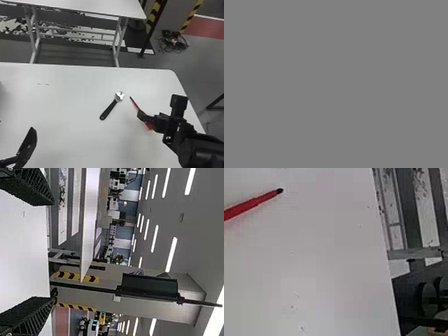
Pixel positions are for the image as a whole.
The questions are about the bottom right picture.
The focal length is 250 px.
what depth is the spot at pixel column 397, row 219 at 2.06 m.
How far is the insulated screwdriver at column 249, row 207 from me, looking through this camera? 0.24 m.
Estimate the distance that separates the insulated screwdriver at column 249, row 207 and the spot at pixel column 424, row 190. 2.56 m.
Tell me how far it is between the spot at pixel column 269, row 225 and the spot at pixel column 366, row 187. 0.22 m.
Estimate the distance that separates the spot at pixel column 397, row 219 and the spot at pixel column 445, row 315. 0.96 m.
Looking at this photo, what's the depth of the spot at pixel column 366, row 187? 0.43 m.
